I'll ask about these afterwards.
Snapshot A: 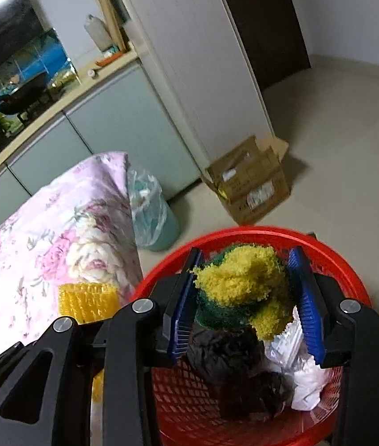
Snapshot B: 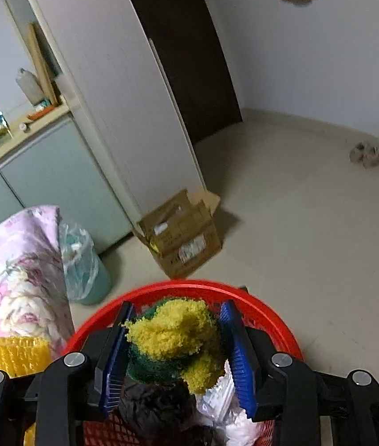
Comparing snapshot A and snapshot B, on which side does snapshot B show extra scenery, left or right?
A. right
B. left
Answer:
A. right
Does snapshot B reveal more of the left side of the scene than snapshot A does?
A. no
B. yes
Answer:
A. no
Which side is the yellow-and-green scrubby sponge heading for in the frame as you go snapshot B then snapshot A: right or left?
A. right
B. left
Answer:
A. right
